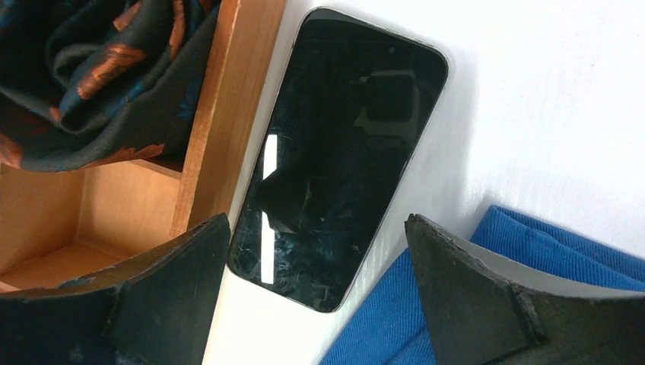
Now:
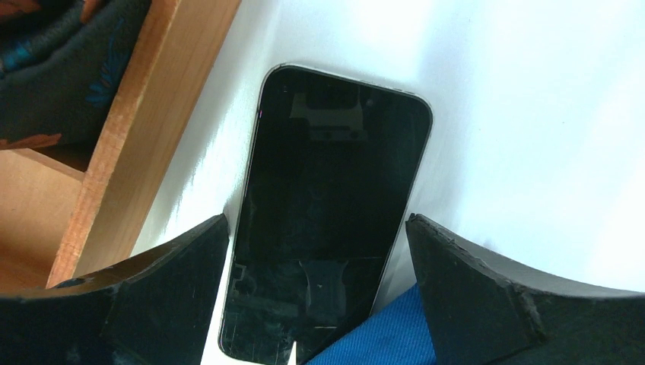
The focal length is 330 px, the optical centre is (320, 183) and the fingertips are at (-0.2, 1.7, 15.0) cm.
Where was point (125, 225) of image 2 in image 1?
[216, 207]
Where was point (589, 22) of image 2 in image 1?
out of view
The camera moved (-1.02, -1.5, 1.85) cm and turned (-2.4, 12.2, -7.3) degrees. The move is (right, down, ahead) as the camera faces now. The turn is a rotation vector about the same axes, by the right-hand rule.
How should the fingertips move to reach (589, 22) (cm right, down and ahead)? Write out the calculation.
Match in image 1: out of view, so can't triangulate
Depth: about 13.3 cm
Right of the camera: about 11.0 cm
Down from the camera: about -6.6 cm
From the fingertips = (right, down, depth) - fingertips = (11.0, -6.6, 13.3) - (-0.2, 1.7, 15.0) = (11.2, -8.3, -1.7) cm
Between the fingers? no
